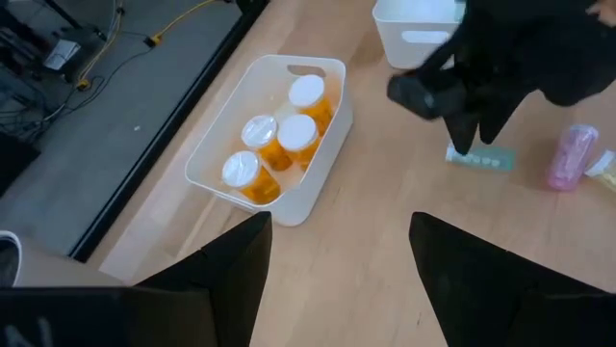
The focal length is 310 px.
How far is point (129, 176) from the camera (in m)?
0.491
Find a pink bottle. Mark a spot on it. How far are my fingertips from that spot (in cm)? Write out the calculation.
Where the fingertips would meet: at (339, 231), depth ≈ 11.0 cm
Pink bottle: at (578, 140), depth ≈ 29.5 cm
Ahead = object depth - fingertip depth = 29.5 - 11.0 = 18.5 cm
Right of the fingertips ≈ 24.7 cm
Down from the fingertips ≈ -5.4 cm
Straight-line distance = √(ahead² + right² + down²) = √(18.5² + 24.7² + (-5.4)²) = 31.3 cm
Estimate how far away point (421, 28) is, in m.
0.365
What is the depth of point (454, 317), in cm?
7.8
